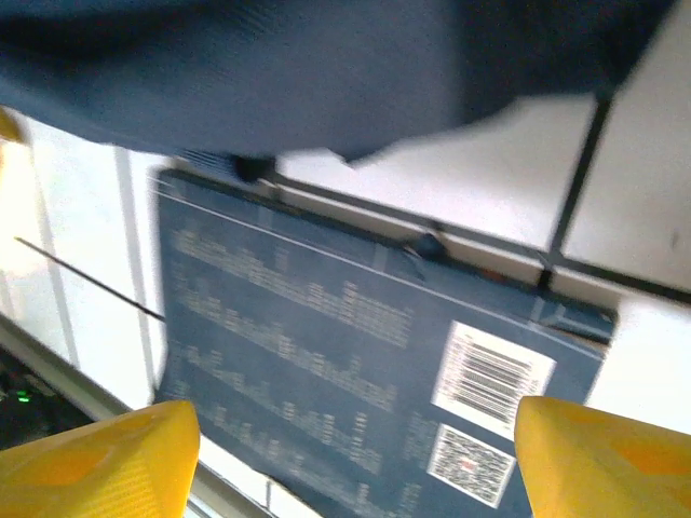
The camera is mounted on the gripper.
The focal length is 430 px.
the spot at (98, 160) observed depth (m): 0.225
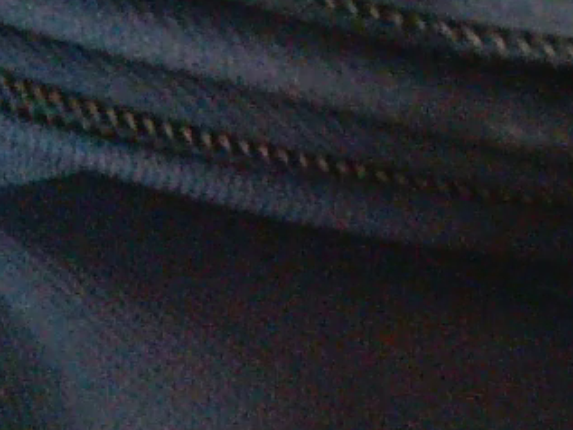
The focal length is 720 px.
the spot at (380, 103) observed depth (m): 0.099
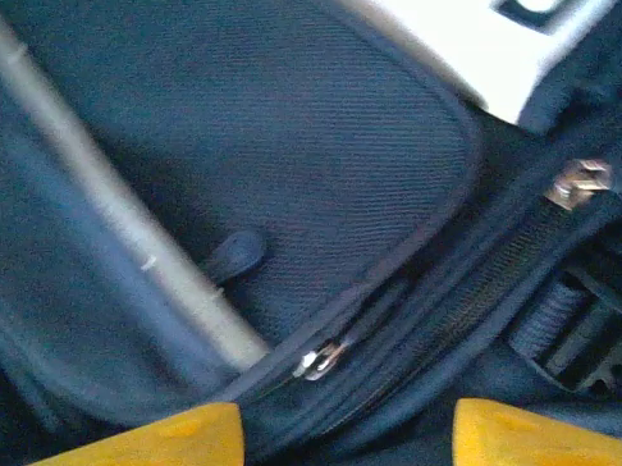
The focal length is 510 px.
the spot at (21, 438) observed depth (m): 0.159
